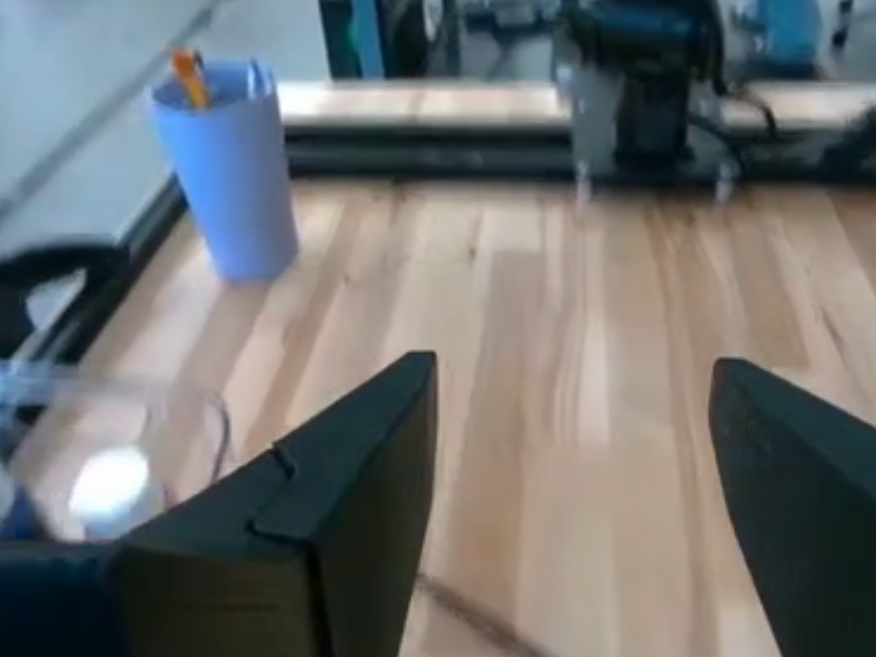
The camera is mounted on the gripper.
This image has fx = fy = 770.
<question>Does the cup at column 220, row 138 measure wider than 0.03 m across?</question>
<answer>Yes.</answer>
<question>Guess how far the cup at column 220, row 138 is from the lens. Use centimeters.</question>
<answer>Maybe 46 cm.</answer>
